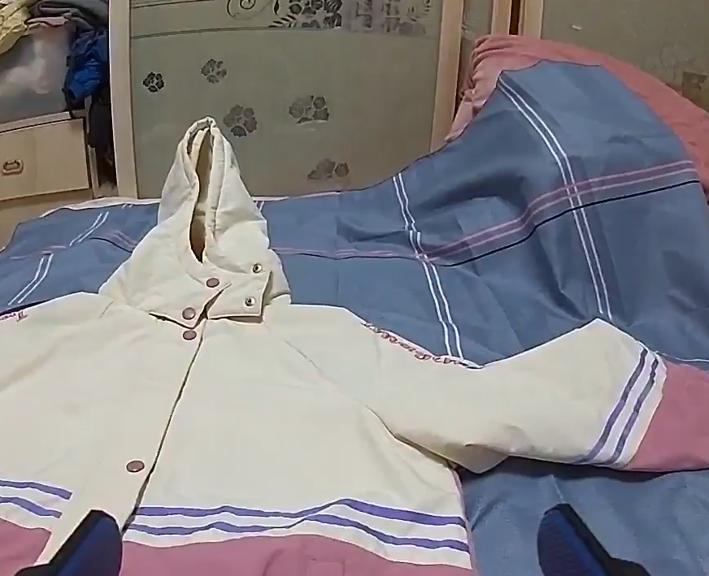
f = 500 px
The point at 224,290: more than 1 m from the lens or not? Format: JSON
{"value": false}

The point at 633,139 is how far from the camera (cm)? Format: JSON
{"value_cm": 69.5}

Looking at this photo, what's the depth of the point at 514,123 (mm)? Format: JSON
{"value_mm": 792}

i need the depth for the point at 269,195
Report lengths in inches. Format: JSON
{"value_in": 48.6}

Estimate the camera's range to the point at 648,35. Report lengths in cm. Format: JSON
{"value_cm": 114.9}

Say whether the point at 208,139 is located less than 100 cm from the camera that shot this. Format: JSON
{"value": true}

